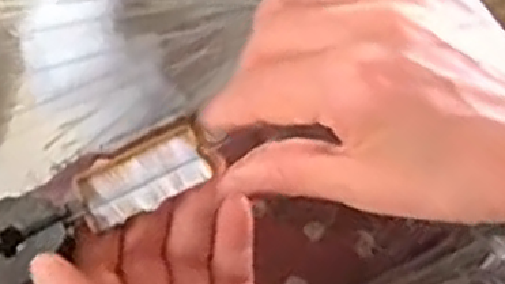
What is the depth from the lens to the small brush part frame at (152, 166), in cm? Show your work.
Edges: (81, 207), (207, 141)
Physical size across the line of sight ~ 5.4 cm
Apparent size = sqrt((207 - 81)**2 + (207 - 141)**2) = 142 px
Focal length ~ 930 px
Depth = focal length * physical size / apparent size = 930 * 5.4 / 142 = 35.4 cm
